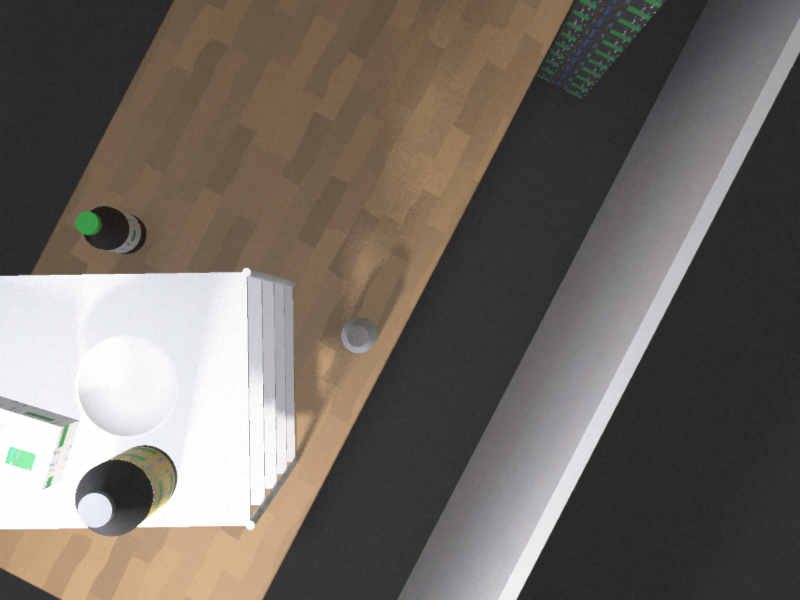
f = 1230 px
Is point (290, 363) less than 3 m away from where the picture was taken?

yep

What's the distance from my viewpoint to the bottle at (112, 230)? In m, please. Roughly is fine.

1.7

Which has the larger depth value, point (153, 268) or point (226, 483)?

point (153, 268)

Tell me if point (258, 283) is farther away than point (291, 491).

nope

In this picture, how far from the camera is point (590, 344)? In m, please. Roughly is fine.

1.9

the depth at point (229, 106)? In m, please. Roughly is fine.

1.8

